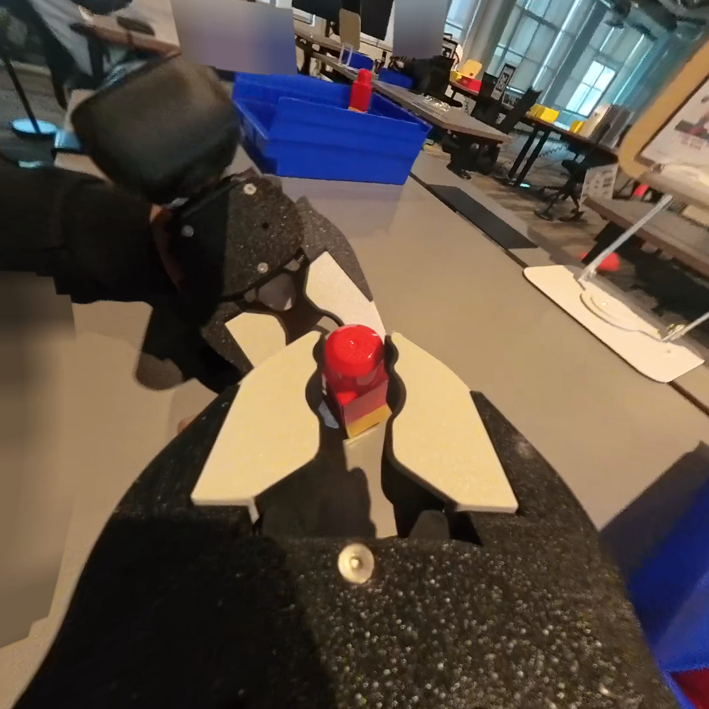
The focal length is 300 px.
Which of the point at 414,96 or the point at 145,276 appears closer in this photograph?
the point at 145,276

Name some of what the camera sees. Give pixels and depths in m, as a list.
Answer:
- red bottle (353,355): 0.129 m

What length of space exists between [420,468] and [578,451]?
0.845ft

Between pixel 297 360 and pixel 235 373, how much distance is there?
13.6cm

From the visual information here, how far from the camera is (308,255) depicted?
0.17 metres

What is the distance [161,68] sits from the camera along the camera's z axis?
0.262ft

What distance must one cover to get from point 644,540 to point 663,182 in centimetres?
44.1

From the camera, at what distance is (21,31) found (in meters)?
1.44

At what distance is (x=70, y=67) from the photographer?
4.450 ft

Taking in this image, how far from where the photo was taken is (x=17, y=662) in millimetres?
114

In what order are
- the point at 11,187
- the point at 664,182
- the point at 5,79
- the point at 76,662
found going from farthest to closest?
the point at 5,79
the point at 664,182
the point at 11,187
the point at 76,662

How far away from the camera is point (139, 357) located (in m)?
0.21

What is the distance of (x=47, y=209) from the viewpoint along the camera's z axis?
204mm

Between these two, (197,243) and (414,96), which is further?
(414,96)

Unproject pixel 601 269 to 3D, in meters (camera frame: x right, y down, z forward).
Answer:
(2.291, -0.790, 2.761)

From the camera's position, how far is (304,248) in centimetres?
17.4

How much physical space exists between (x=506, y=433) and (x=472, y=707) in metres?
0.05

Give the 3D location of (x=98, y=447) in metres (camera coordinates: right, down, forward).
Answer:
(-0.145, 0.052, 0.168)
